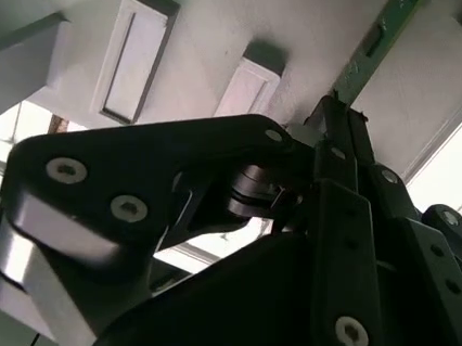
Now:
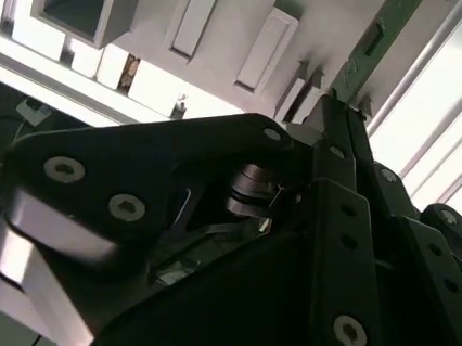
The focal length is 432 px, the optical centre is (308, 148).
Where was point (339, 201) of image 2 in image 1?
on the gripper
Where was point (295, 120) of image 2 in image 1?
hidden
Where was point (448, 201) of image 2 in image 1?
out of view
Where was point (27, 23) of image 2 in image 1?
out of view
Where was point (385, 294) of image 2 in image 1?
on the gripper
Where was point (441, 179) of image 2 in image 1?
out of view
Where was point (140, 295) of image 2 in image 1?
on the gripper
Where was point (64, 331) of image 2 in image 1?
on the gripper
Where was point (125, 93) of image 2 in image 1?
hidden
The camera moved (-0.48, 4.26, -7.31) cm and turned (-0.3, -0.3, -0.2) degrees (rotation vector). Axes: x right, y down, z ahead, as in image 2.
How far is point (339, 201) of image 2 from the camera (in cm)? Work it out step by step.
Match in image 1: it moves with the camera, so can't triangulate
Depth ≈ 9.7 cm
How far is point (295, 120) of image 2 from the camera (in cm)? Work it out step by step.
Match in image 1: hidden, so can't triangulate
Depth ≈ 26.6 cm
